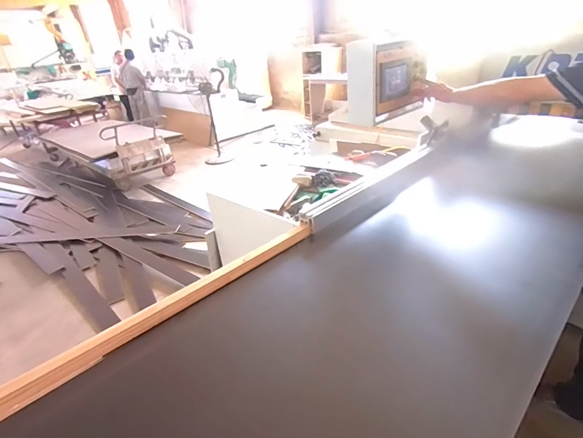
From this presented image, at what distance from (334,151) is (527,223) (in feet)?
3.99

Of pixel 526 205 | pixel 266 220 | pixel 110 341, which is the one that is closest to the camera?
pixel 110 341

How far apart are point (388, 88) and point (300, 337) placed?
110.1cm

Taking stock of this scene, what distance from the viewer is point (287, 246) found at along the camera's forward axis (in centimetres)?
109.7

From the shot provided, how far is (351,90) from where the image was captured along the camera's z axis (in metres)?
1.43

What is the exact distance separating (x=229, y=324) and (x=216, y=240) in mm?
969

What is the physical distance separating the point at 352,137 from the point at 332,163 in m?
0.66

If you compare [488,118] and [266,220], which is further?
[488,118]

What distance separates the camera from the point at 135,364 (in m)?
0.74

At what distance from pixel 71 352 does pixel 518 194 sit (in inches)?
67.89

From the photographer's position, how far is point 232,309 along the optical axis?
853mm

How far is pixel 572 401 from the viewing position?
1442 millimetres

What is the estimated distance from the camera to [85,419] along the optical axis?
2.148 ft

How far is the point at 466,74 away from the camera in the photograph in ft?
6.73

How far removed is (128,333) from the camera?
31.57 inches

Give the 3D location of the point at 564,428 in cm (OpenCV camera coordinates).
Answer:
(115.6, 88.6, 141.6)

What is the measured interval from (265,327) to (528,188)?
1.32m

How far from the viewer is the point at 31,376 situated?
702 millimetres

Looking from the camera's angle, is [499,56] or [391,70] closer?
[391,70]

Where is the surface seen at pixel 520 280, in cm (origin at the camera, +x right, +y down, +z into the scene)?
(96.0, 25.7, 140.2)

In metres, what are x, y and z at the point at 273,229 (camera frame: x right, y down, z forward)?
(-0.097, 0.055, 1.787)

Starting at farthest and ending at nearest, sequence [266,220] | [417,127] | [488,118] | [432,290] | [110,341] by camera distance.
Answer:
[417,127]
[488,118]
[266,220]
[432,290]
[110,341]

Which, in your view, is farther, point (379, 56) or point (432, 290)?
point (379, 56)
